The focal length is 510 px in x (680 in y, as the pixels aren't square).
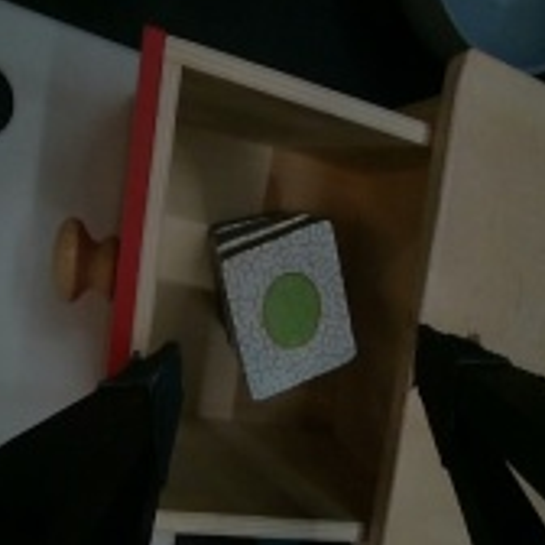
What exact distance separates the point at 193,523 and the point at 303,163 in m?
0.149

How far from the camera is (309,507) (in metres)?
0.182

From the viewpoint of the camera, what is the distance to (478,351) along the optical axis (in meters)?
0.120

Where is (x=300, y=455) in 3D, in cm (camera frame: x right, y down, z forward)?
(1.2, 6.2, 22.7)

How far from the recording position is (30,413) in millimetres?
236

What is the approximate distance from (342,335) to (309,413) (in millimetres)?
83

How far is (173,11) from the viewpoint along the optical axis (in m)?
0.246

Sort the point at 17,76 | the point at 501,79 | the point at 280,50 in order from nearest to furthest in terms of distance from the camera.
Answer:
the point at 501,79, the point at 17,76, the point at 280,50

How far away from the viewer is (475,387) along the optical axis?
0.359 ft

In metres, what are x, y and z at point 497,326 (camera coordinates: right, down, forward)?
(0.079, 0.014, 0.176)

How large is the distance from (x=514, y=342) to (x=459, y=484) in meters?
0.075

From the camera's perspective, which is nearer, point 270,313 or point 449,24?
point 270,313

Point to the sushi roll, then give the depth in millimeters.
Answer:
(280,313), 185 millimeters

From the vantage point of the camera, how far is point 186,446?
8.53 inches

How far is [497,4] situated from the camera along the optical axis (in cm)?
28.5

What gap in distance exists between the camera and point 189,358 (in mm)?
255

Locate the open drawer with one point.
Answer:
(313,160)

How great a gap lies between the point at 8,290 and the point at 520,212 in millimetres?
215
